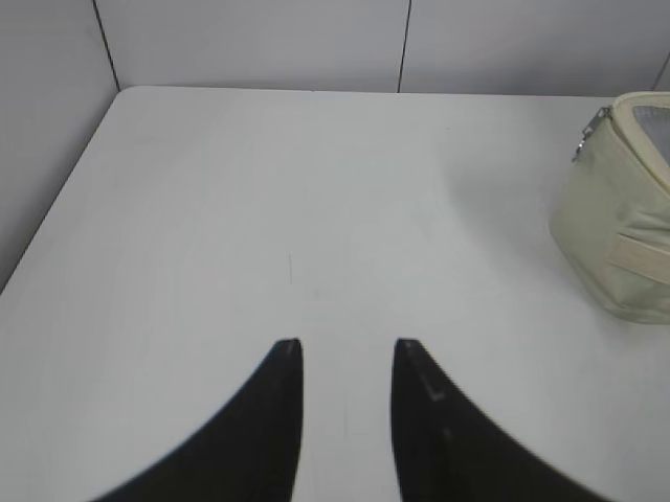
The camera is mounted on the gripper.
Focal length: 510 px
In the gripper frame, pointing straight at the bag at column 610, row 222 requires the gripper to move down.
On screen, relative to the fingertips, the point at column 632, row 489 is lower.
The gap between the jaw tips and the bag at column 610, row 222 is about 35.6cm.
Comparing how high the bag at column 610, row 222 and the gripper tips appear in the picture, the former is higher.
